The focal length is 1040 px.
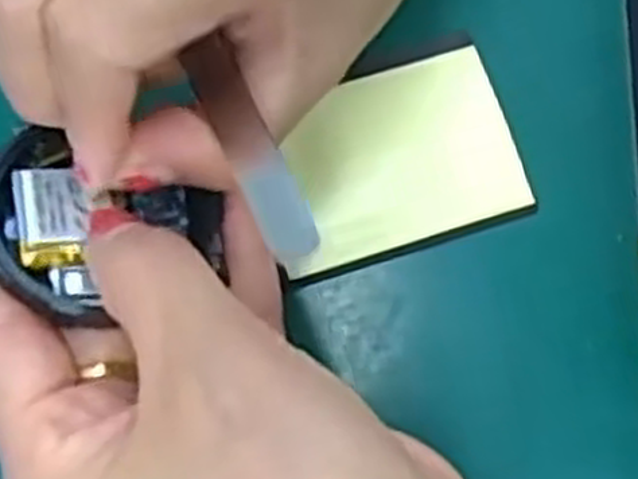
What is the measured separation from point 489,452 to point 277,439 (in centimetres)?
10.5

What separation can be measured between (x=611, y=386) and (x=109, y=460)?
14.2cm

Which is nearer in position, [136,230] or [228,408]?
[228,408]

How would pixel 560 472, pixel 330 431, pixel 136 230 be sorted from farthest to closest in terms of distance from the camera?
pixel 560 472 → pixel 136 230 → pixel 330 431

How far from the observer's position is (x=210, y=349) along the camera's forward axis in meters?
0.19

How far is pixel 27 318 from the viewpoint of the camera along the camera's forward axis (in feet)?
0.70

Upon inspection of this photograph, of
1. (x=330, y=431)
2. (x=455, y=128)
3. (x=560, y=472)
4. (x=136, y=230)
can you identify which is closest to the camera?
(x=330, y=431)

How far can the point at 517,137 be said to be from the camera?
29.0 centimetres

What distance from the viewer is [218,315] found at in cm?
19.2

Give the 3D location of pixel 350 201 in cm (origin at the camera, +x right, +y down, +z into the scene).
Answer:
(0.9, -1.1, 28.7)

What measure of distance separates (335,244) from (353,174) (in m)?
0.02

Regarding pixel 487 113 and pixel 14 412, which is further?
pixel 487 113

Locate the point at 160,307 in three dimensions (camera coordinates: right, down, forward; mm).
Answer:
(-29, 12, 194)

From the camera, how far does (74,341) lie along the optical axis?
0.722 ft

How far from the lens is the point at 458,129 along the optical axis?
0.957 ft

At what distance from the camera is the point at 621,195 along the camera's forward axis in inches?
11.10

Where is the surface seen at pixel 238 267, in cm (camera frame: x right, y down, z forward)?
(-1.8, 0.6, 23.9)

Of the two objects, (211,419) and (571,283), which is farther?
(571,283)

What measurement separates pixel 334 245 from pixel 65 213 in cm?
8.1

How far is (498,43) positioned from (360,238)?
0.07 metres

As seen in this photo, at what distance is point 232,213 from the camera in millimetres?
238

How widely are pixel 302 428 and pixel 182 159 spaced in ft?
0.23

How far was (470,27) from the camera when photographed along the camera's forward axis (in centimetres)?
30.2
